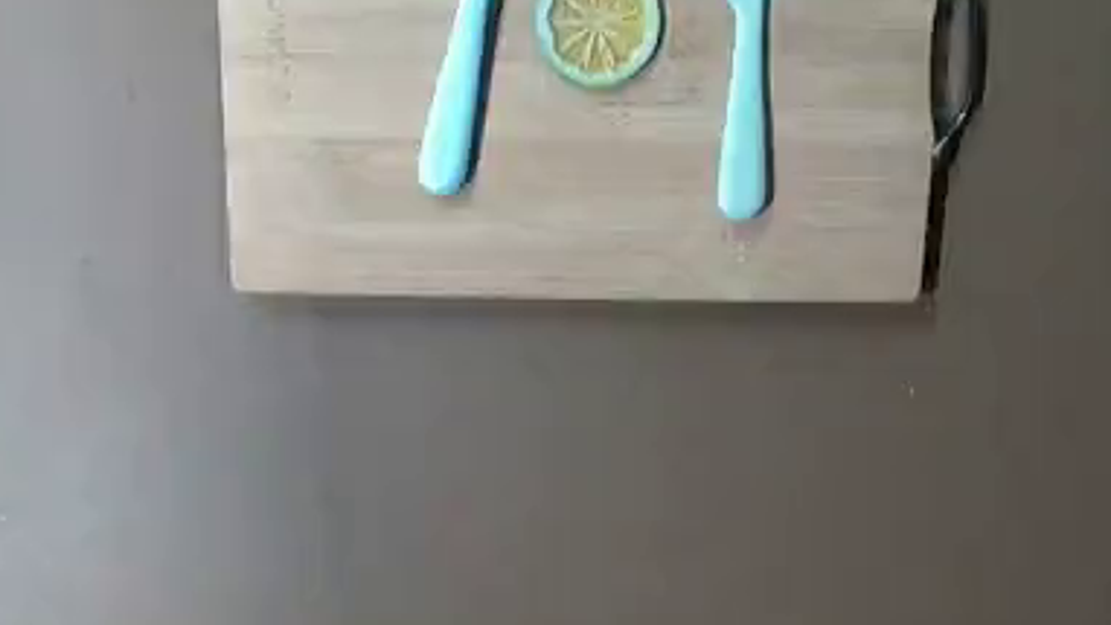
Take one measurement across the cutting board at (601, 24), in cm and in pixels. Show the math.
Real size ≈ 33.0 cm
Endpoints: (219, 16), (929, 31)
Apparent size = √((929 − 219)² + (31 − 16)²) = 710 px
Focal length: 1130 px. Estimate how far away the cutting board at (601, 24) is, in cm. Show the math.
Depth = focal length × real size ÷ apparent size = 1130 × 33.0 ÷ 710 = 52.5 cm
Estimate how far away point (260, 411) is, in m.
0.569
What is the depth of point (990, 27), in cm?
53.1
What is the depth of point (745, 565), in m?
0.592
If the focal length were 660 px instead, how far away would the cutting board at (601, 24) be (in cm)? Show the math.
Depth = focal length × real size ÷ apparent size = 660 × 33.0 ÷ 710 = 30.7 cm
